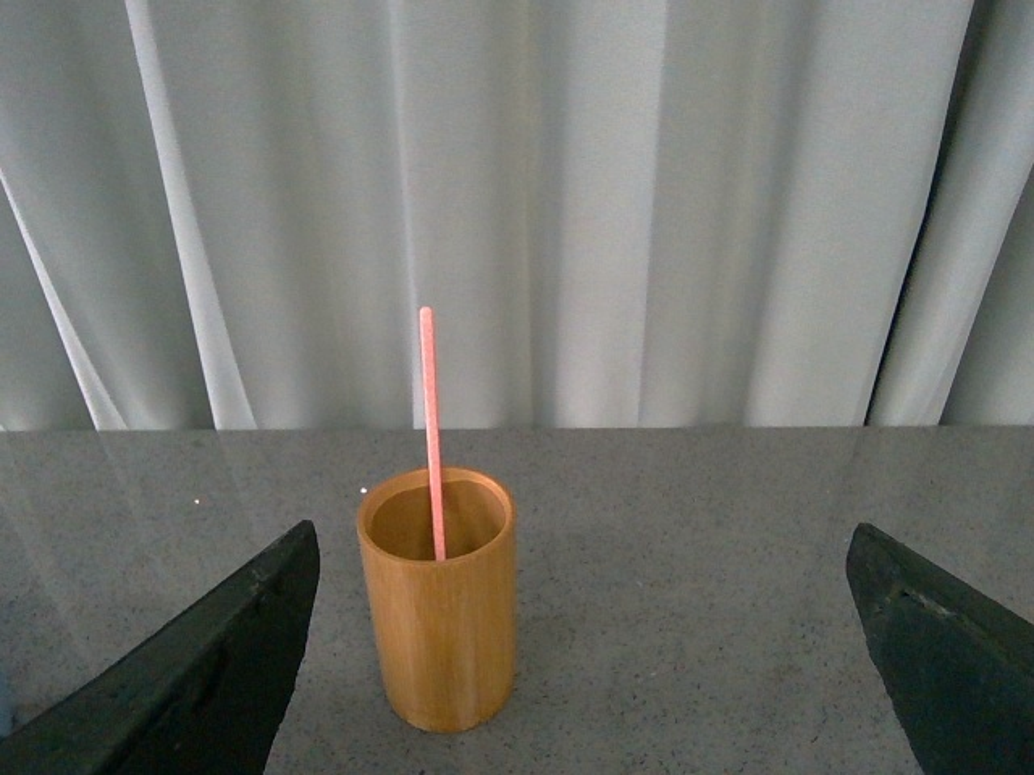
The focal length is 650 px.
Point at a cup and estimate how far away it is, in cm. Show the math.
Position in the image: (443, 614)
Opposite edges: (369, 599), (514, 599)
Size in the image = 514 - 369 = 145 px
Physical size ≈ 7.7 cm
Distance from the camera = focal length * physical size / size in the image = 650 * 7.7 / 145 = 34.5 cm
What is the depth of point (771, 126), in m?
0.526
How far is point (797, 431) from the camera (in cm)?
64.1
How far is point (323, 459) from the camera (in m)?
0.608
